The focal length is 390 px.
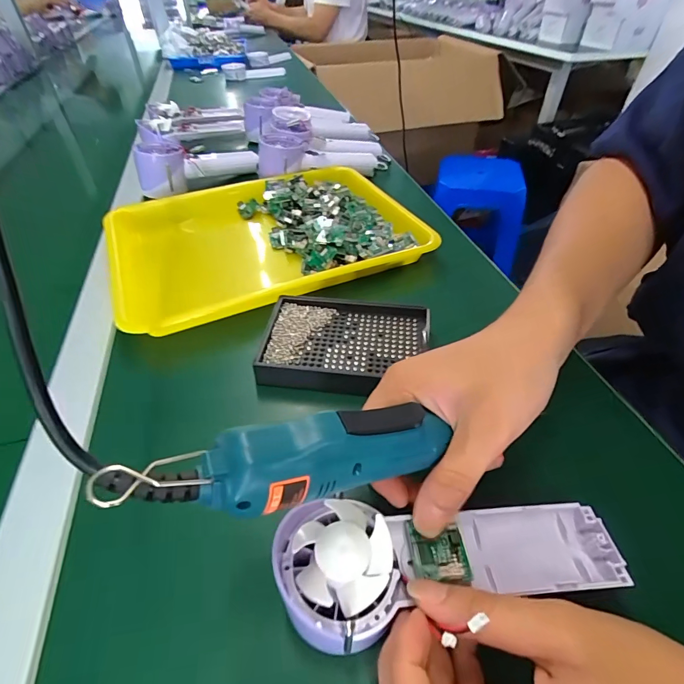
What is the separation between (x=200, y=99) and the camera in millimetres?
961

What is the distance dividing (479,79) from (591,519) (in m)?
1.46

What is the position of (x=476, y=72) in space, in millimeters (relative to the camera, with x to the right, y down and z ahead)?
(437, -876, 1269)

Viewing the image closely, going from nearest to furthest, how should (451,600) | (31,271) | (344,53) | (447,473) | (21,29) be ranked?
(451,600) < (447,473) < (21,29) < (31,271) < (344,53)

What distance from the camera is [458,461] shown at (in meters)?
0.20

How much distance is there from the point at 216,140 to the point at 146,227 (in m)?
0.30

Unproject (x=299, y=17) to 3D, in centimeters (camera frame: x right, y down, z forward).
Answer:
(-16.7, -127.7, 153.4)

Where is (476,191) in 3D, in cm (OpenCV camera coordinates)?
(39.6, -44.2, 114.5)

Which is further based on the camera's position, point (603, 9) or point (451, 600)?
point (603, 9)

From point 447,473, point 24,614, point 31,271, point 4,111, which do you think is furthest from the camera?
point 31,271

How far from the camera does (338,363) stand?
0.32m

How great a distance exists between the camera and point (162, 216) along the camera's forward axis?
486 mm

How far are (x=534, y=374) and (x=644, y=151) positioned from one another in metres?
0.22

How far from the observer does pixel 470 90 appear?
1.29 m

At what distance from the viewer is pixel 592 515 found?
220mm

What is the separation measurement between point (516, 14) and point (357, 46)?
59.0 cm

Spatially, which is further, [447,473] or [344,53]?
[344,53]

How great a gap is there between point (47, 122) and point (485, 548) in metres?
1.47

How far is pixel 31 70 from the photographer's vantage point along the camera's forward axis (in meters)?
1.05

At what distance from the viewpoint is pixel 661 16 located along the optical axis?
3.750 ft

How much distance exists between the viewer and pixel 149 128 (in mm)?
622

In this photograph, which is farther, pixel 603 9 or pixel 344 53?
pixel 344 53

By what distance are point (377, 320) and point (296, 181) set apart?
268 mm
